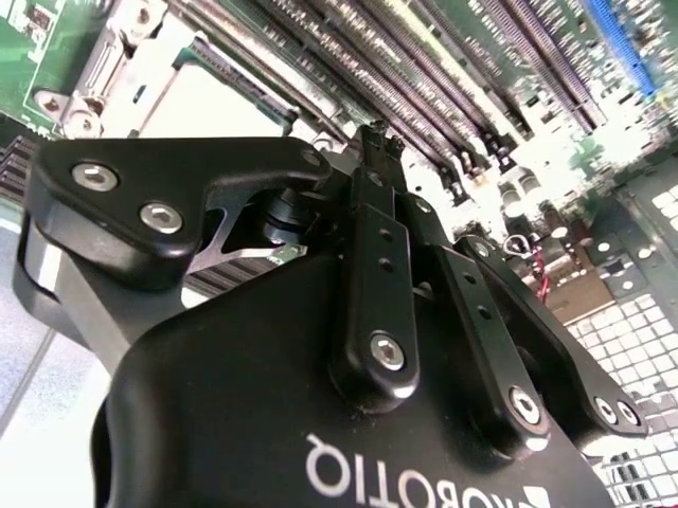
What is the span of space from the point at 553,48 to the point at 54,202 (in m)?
0.137

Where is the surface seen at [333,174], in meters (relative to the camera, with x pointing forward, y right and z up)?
(0.130, -0.001, 0.024)

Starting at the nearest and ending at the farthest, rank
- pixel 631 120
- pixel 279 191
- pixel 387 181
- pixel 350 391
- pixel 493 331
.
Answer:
1. pixel 350 391
2. pixel 493 331
3. pixel 279 191
4. pixel 387 181
5. pixel 631 120

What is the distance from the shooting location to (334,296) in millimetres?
85

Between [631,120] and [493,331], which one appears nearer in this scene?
[493,331]

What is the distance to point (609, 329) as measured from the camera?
0.173 m

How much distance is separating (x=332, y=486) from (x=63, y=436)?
0.465ft

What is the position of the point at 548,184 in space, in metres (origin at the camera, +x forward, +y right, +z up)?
(0.173, 0.088, 0.028)

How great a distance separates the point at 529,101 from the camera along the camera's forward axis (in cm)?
14.8

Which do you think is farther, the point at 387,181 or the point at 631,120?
the point at 631,120

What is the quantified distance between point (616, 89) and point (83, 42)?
0.586 ft

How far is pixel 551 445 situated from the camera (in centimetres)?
8.2

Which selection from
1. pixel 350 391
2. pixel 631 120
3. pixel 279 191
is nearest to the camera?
pixel 350 391

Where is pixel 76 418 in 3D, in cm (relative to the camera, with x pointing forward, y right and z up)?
(15.7, -9.8, -6.3)

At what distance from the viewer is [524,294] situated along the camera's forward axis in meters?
0.119

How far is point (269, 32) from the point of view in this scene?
0.420 ft

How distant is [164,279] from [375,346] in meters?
0.040

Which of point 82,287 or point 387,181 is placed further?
point 387,181

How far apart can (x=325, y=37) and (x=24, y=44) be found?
0.095 metres

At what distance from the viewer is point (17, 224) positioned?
0.584 ft

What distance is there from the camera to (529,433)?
0.070 meters

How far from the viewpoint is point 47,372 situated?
0.517 feet

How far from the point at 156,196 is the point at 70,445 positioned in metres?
0.125
